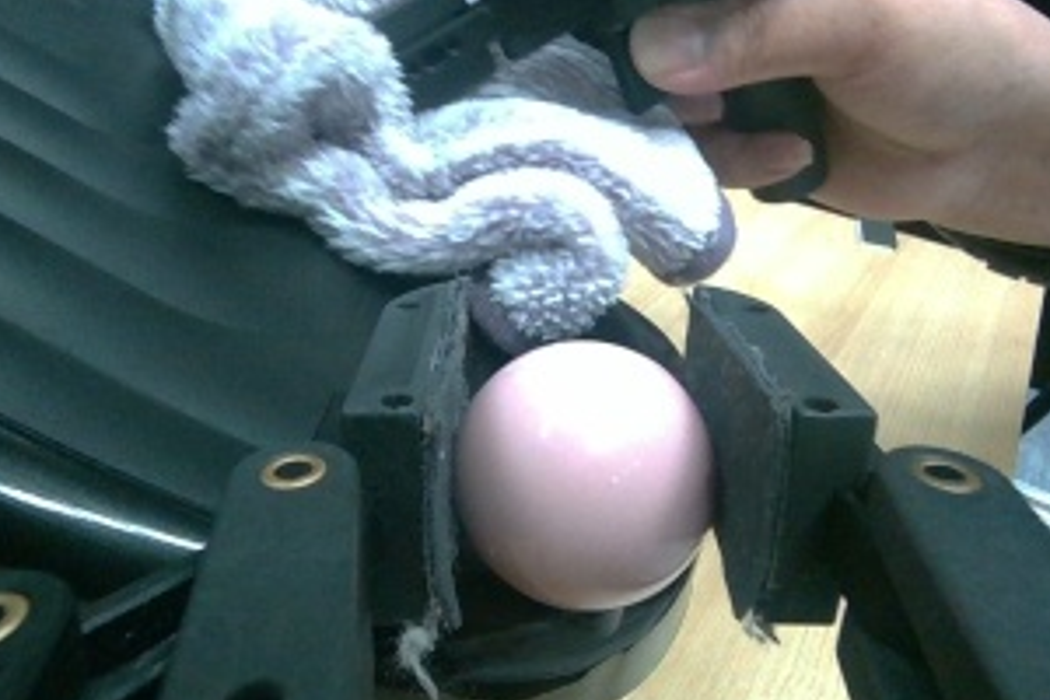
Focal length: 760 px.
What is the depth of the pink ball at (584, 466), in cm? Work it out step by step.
Physical size: about 3.2 cm
Endpoints: (584, 341), (584, 610)
Size in the image = 610 - 341 = 269 px
Depth = focal length * physical size / size in the image = 760 * 3.2 / 269 = 9.0 cm
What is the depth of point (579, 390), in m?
0.088
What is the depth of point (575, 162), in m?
0.166
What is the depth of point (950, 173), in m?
0.214
